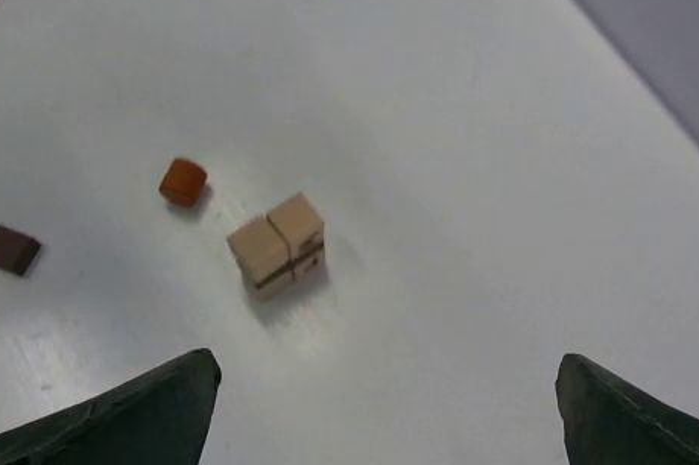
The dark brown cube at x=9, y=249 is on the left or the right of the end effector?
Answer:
Left
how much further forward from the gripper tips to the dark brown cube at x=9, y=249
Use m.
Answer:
0.224 meters
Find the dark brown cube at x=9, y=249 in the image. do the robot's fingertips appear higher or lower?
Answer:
Lower
